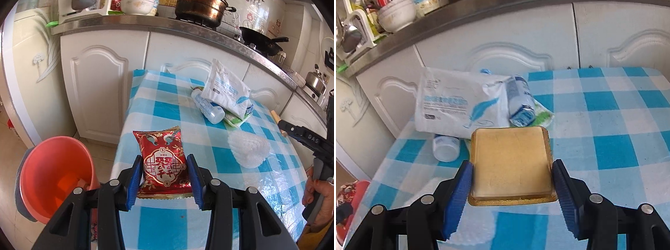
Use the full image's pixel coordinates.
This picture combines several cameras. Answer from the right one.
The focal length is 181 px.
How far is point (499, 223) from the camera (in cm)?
17.2
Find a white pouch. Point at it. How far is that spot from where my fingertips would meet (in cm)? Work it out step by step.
Where the fingertips would meet: at (515, 168), depth ≈ 12.9 cm
White pouch: at (458, 106), depth ≈ 23.1 cm
Ahead = object depth − fingertip depth = 23.1 − 12.9 = 10.2 cm
Right of the fingertips ≈ -7.6 cm
Down from the fingertips ≈ -5.2 cm
Distance = √(ahead² + right² + down²) = √(10.2² + (-7.6)² + (-5.2)²) = 13.7 cm
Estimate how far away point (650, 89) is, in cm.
28.3
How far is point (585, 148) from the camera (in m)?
0.224
